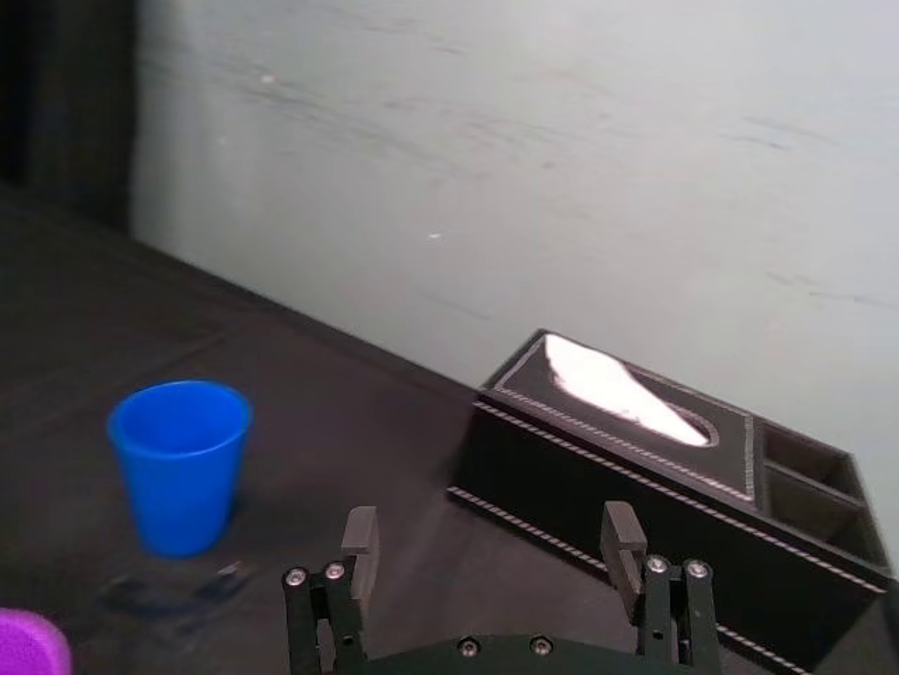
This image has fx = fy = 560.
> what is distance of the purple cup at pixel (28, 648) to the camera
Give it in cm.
18.6 cm
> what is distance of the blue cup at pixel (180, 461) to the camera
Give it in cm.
26.3 cm
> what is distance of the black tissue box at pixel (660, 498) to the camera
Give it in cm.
31.7 cm
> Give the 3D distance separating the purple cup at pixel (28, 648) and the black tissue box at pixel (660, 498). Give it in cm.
29.4 cm
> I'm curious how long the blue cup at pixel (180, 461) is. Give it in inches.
3.7 in
